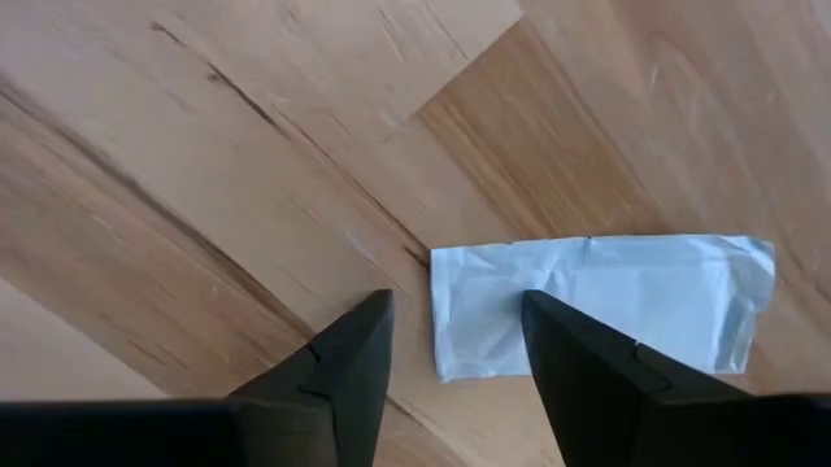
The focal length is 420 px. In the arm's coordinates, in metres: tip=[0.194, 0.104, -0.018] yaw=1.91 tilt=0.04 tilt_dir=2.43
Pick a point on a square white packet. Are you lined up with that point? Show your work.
Square white packet: at (677, 287)
Going straight down, the gripper lands at: (464, 304)
Gap right in the picture: about 0.055 m
Gap up in the picture: about 0.004 m
Picture right, in the arm's axes = (cos(yaw), sin(yaw)) = (cos(1.91), sin(1.91)) = (-0.333, 0.943)
Picture up, in the arm's axes = (-sin(yaw), cos(yaw)) = (-0.943, -0.333)
Move = gap right * picture right + gap up * picture up = 0.055 * (-0.333, 0.943) + 0.004 * (-0.943, -0.333) = (-0.022, 0.051) m
Target = tip + move = (0.194, 0.104) + (-0.022, 0.051) = (0.172, 0.155) m
Length of the move = sqrt((-0.022)^2 + 0.051^2) = 0.056 m
Lined up (within 0.02 m)? 0.056 >= 0.02, so no
